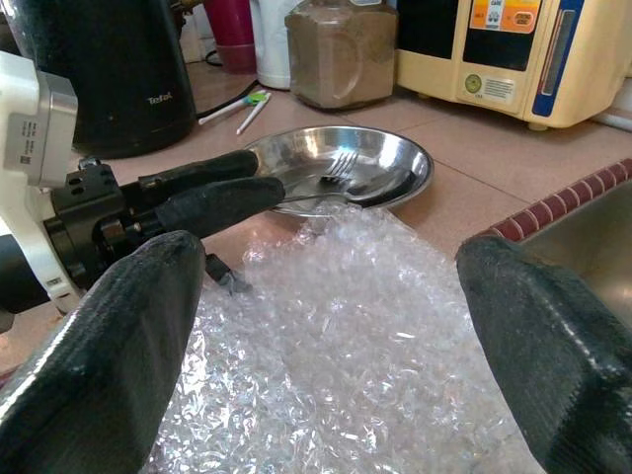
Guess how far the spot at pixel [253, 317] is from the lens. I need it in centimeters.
around 18.7 cm
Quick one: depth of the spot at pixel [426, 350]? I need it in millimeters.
around 158 mm
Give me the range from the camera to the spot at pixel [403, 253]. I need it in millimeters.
around 197 mm
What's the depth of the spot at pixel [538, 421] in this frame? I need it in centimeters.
around 6.8 cm
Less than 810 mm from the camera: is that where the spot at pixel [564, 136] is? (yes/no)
yes
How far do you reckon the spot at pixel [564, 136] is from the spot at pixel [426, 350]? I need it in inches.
around 13.6 in
